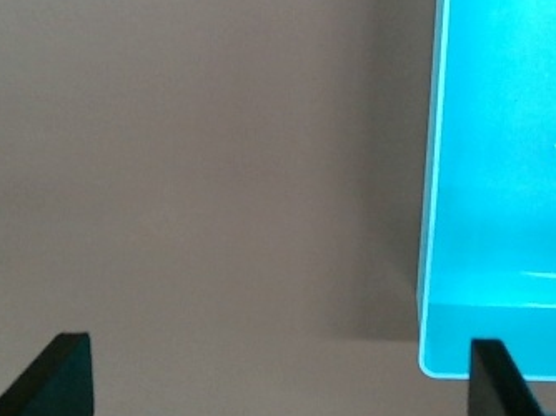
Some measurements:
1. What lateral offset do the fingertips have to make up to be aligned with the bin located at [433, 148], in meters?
About 0.090 m to the right.
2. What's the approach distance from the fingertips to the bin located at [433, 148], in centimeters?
That'd be 30.5 cm.
